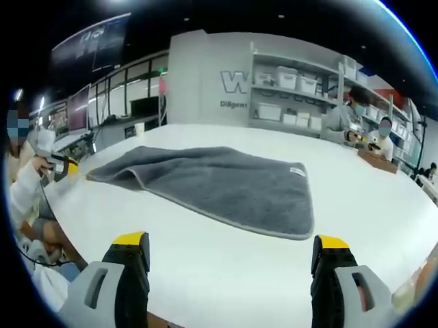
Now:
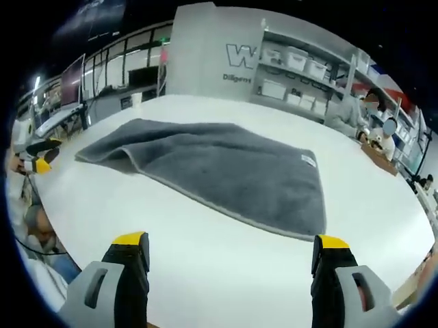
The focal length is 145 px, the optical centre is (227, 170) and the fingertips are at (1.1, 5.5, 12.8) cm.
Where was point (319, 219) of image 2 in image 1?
[307, 220]
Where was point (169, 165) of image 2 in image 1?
[170, 182]
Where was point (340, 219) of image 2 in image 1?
[331, 219]
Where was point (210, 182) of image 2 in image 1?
[206, 195]
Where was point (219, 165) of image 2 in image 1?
[214, 181]
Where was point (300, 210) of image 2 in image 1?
[287, 213]
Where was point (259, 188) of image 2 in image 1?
[249, 198]
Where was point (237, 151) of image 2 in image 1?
[230, 169]
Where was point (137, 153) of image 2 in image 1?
[142, 173]
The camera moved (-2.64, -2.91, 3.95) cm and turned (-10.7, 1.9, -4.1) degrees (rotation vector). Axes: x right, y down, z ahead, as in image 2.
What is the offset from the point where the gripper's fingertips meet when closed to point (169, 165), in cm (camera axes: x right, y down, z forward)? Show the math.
In image 1: (170, 182)
Lens distortion: too large to triangulate
Estimated depth ≈ 28.3 cm
Right of the camera ≈ -12.0 cm
Down from the camera ≈ -1.1 cm
From the fingertips = (right, down, depth) - fingertips = (-12.0, -1.1, 28.3) - (1.1, 5.5, 12.8) = (-13.1, -6.6, 15.5) cm
Between the fingers? no
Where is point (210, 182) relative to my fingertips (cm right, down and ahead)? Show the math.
In image 1: (206, 195)
Lens distortion: small
Without the rotation = (206, 195) rotated by (10.7, -1.9, 4.1) degrees = (201, 166)
Shift in y = 166 - 182 = -16 px
Pixels from centre = 166 - 170 = -4 px
Depth = (focal length · move down - pixels from centre · move ahead) / shift = (145 · (-2.91) - (-4) · 3.95) / (-16) = (-421.95 - (-15.8)) / (-16) = -406.15 / (-16) = 25.4 cm
Right of the camera = (x - centre x) · depth / focal length = (210 - 227) · 25.4 / 145 = -3.0 cm
Down from the camera = (y - centre y) · depth / focal length = (182 - 170) · 25.4 / 145 = 2.1 cm
From the fingertips = (right, down, depth) - fingertips = (-3.0, 2.1, 25.4) - (1.1, 5.5, 12.8) = (-4.1, -3.4, 12.6) cm
Between the fingers? no
